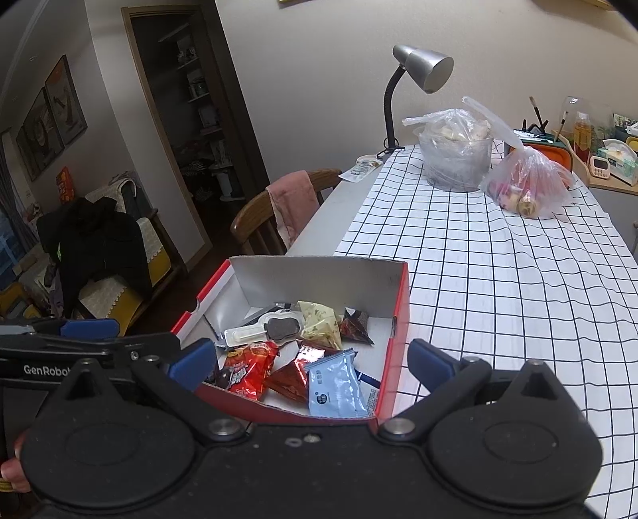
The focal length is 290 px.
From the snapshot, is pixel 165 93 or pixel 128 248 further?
pixel 165 93

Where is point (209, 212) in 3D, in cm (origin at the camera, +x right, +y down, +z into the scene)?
(-115.6, -65.2, 312.2)

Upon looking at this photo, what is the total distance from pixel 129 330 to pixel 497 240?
195.1 cm

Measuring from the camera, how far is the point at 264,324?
1.413ft

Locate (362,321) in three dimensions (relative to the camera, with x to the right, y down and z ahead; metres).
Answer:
(0.068, 0.070, 0.403)

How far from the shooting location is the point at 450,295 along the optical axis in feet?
1.425

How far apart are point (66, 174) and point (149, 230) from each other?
4.581 ft

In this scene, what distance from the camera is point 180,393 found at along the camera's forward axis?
0.218 feet

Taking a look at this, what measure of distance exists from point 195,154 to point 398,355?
3708mm

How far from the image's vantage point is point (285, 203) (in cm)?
92.5

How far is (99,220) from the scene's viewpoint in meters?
1.387

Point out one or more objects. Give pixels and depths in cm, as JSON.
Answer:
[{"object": "light blue packet", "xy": [337, 385], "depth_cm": 29.7}]

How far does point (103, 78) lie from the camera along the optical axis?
123.9cm

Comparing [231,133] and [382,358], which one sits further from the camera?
[231,133]

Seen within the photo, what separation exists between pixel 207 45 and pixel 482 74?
7.920 feet

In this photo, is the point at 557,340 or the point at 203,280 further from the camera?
the point at 203,280

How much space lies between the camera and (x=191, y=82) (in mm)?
2511

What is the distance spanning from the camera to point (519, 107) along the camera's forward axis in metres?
0.757
